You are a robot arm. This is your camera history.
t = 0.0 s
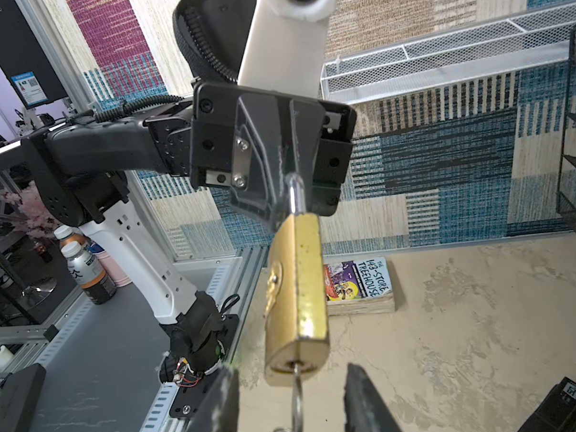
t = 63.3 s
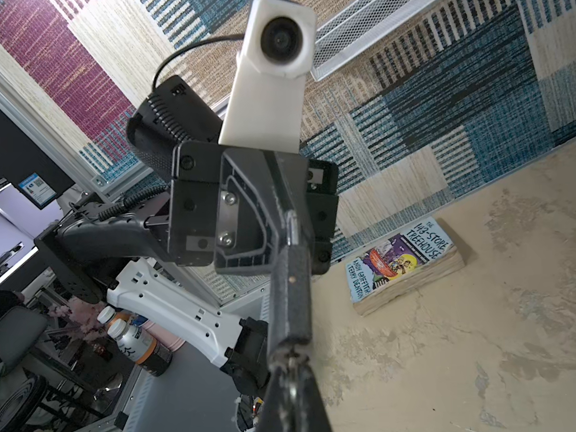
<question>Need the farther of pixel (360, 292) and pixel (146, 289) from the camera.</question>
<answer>pixel (360, 292)</answer>
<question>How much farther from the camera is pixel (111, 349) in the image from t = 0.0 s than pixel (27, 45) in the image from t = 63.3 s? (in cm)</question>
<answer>13.2 centimetres</answer>
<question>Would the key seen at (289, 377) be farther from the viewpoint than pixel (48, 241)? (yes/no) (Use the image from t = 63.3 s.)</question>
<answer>no</answer>
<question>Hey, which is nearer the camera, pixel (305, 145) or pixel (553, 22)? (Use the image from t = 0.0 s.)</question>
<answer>pixel (305, 145)</answer>
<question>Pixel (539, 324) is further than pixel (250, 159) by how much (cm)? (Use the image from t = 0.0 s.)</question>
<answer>33.0 centimetres</answer>
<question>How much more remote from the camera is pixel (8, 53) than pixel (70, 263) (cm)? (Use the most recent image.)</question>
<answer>19.6 centimetres</answer>
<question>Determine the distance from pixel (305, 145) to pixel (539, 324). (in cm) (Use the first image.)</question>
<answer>55.9 centimetres</answer>
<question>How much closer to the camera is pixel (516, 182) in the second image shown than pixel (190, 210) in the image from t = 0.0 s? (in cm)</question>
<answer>28.1 centimetres</answer>
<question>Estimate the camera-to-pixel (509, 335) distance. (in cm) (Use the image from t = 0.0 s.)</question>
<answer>51.0 centimetres</answer>
